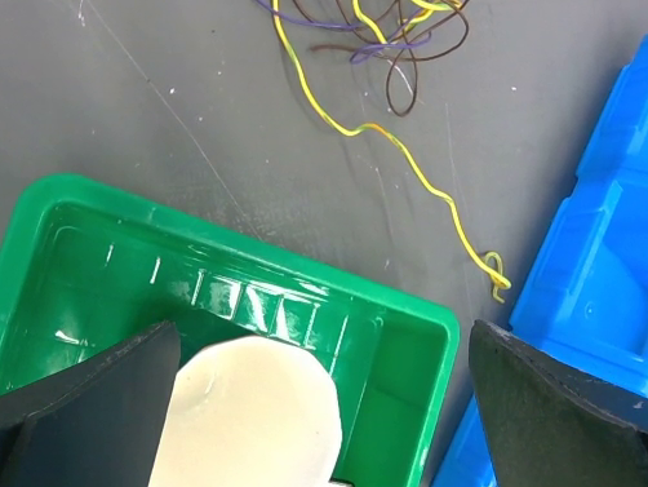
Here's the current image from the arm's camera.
What's the distance from my viewpoint to point column 158, row 169?
(A) 0.276 meters (B) 0.159 meters
A

What's the distance from my viewpoint to point column 387, row 84?
(A) 1.092 meters (B) 0.350 meters (C) 0.511 meters (D) 0.747 meters
B

What's the distance from my viewpoint to point column 101, row 230?
(A) 0.452 meters (B) 0.258 meters (C) 0.147 meters
B

What's the distance from my viewpoint to point column 162, row 189?
(A) 0.277 meters (B) 0.485 meters
A

What's the distance from my viewpoint to point column 590, row 434?
(A) 0.018 meters (B) 0.029 meters (C) 0.080 meters (D) 0.048 meters
C

What's the distance from my viewpoint to point column 620, row 323?
(A) 0.221 meters (B) 0.335 meters (C) 0.507 meters
C

